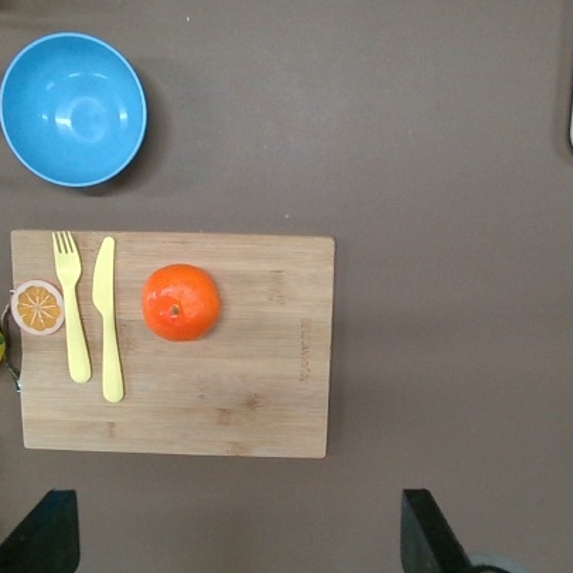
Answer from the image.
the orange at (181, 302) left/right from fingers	Left by 7.8 cm
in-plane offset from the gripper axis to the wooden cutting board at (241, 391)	Left by 2.8 cm / down by 7.8 cm
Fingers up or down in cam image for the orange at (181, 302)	Up
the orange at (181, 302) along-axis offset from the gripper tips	34.9 cm
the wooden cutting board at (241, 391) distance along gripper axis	41.7 cm
